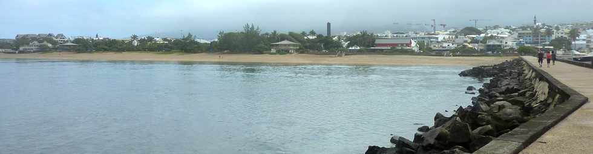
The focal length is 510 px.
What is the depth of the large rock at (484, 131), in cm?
807.8
